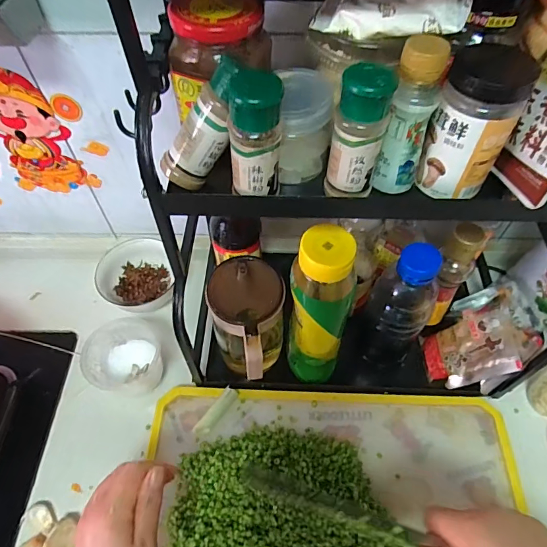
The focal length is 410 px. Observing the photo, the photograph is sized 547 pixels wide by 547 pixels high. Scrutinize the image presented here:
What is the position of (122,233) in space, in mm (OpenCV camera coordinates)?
(-237, -63, 642)

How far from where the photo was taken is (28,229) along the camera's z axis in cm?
63.0

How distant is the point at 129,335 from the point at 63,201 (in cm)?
21.9

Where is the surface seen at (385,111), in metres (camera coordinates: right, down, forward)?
(0.074, -0.108, 0.272)

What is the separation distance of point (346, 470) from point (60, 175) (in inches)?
20.10

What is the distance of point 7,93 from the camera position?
1.441ft

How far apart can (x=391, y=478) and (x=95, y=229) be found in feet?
1.75

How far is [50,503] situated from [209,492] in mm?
190

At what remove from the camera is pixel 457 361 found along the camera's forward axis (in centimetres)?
53.6

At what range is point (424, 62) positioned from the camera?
0.26 metres

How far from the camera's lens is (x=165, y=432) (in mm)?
506

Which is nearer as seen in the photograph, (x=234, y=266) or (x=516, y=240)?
(x=234, y=266)

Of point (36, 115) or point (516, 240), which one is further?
point (516, 240)

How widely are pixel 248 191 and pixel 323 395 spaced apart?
32.8 centimetres

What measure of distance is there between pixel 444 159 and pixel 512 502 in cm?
40.6

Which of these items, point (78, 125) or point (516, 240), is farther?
point (516, 240)

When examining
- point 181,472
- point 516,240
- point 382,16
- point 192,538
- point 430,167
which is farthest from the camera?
point 516,240

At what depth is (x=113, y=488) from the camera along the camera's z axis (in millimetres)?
354

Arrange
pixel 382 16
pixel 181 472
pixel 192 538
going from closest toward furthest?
pixel 382 16
pixel 192 538
pixel 181 472

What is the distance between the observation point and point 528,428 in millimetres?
530

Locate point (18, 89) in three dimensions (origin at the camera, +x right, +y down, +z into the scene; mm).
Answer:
(-271, -195, 434)

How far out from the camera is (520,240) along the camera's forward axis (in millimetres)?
619

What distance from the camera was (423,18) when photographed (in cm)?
26.8
